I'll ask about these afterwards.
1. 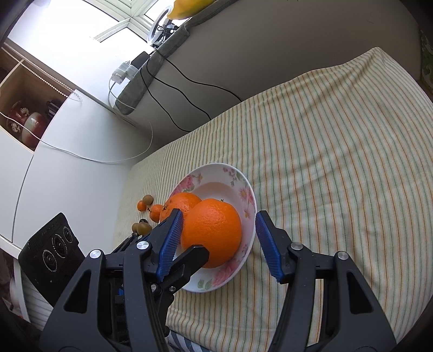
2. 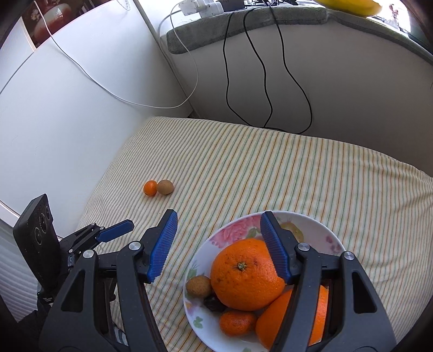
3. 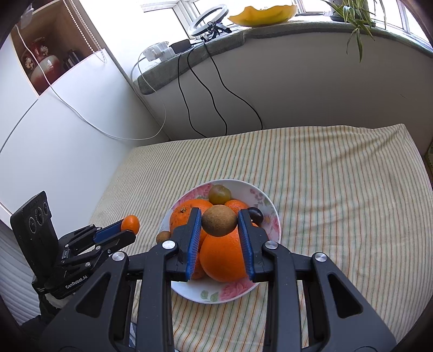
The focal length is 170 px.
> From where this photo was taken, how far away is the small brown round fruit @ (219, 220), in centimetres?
11.0 cm.
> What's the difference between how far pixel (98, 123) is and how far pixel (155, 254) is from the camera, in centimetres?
36.5 cm.
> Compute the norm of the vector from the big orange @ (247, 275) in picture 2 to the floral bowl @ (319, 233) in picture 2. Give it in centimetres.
8.7 cm.
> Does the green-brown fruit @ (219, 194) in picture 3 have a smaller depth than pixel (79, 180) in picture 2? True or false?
True.
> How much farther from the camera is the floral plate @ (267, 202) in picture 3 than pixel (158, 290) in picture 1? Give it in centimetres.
11.7 cm.
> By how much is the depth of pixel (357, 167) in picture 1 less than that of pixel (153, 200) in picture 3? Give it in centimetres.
20.5 cm.
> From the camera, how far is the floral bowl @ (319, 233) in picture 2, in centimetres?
13.9 cm.
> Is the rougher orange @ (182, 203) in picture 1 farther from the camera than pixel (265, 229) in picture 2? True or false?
True.
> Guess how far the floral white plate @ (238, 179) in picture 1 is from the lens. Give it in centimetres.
20.1 cm.
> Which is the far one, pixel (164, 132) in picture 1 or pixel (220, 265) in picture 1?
Pixel (164, 132) in picture 1.
